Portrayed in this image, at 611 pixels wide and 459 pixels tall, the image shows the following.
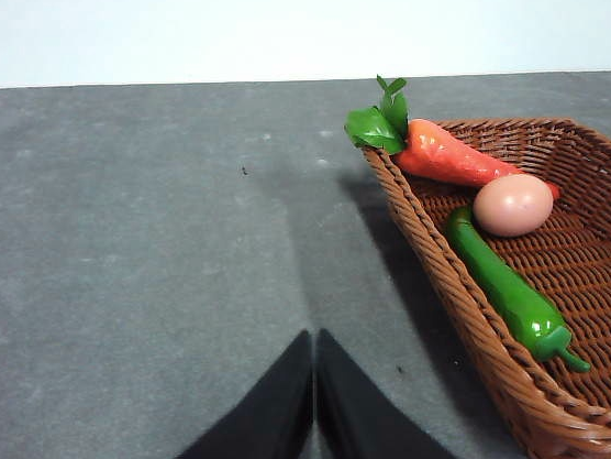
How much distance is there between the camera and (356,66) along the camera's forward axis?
0.727 m

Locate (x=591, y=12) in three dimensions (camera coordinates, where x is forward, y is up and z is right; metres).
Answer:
(0.730, 0.321, 0.424)

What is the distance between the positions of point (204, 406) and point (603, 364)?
0.211 m

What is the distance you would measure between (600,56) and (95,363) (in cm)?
83.3

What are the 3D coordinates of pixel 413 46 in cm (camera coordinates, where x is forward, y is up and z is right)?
(72.2, 26.6, 15.7)

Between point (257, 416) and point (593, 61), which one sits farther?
point (593, 61)

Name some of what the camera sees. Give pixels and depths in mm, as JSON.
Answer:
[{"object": "green pepper", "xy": [503, 290], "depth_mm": 274}, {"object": "red-orange carrot", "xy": [462, 156], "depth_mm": 371}, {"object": "basket", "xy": [470, 338], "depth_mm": 218}]

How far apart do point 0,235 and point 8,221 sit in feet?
0.066

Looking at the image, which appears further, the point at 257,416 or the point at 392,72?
the point at 392,72

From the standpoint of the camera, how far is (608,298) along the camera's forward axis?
1.020ft

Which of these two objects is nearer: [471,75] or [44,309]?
[44,309]

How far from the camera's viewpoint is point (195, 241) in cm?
37.9

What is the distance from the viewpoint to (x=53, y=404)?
0.844 ft

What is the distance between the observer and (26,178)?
1.510 ft

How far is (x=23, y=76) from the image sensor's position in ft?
2.206

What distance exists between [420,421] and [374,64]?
1.932ft

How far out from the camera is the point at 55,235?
15.11 inches

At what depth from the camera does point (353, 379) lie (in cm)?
9.5
